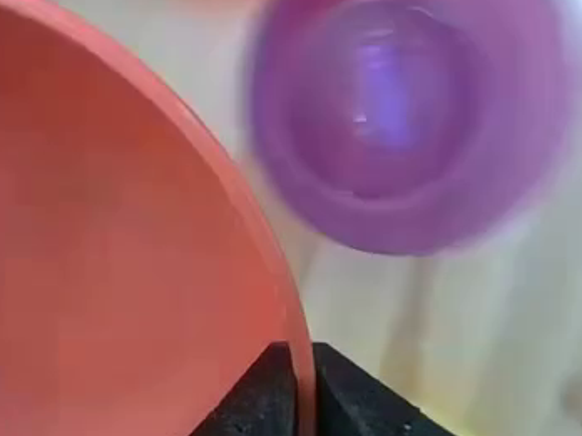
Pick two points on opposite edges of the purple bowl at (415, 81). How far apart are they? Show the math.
Physical size ≈ 14.0 cm
Edges: (251, 109), (572, 109)
Size in pixels = 572 − 251 = 321 px
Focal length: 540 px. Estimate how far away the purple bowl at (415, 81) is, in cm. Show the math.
Depth = focal length × physical size ÷ size in pixels = 540 × 14.0 ÷ 321 = 23.6 cm
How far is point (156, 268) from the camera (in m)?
0.12
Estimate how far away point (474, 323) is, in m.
0.26
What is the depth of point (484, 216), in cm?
24.5
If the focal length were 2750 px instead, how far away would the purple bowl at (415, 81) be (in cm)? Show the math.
Depth = focal length × physical size ÷ size in pixels = 2750 × 14.0 ÷ 321 = 119.9 cm
